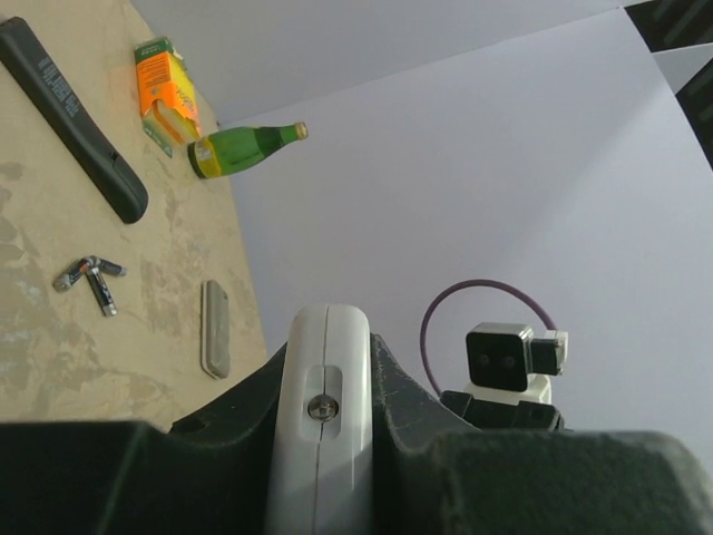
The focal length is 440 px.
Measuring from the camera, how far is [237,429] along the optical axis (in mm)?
72

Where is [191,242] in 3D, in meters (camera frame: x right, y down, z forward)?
(-0.236, -0.039, 0.592)

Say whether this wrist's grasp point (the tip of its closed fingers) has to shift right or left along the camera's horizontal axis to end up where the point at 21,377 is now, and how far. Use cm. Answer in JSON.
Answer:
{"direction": "left", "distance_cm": 20.6}

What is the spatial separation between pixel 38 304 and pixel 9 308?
0.023 m

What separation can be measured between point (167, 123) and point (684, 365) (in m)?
0.926

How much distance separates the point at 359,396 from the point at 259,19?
0.784m

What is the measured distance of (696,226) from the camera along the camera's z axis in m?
0.817

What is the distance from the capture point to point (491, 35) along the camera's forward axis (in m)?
0.906

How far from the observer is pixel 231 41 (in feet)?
2.410

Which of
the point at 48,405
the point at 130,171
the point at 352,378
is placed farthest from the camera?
the point at 130,171

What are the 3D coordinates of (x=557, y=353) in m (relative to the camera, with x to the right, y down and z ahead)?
(0.128, 0.054, 0.284)

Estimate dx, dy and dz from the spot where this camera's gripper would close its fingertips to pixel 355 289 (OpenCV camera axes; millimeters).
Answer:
(-7, 11, 701)

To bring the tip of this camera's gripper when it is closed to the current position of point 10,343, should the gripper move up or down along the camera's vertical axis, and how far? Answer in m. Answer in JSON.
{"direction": "down", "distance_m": 0.021}

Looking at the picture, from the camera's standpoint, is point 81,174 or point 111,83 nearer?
point 81,174

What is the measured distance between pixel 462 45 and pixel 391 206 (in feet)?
1.254

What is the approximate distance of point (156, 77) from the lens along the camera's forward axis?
1.815 ft

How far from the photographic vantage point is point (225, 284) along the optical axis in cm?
68.1

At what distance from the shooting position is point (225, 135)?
0.675 meters

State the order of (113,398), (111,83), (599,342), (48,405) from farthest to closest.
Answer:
(599,342), (111,83), (113,398), (48,405)

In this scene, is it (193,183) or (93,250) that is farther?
(193,183)

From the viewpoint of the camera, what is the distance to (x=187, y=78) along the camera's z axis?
61.1cm

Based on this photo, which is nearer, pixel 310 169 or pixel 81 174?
pixel 81 174

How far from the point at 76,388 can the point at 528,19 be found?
1003 mm

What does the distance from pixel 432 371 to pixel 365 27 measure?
2.117 feet

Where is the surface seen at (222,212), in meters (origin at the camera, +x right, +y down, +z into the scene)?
(-0.251, -0.104, 0.769)

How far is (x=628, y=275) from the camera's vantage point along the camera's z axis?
80.9cm

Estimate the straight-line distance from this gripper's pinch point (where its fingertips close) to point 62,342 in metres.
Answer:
0.265
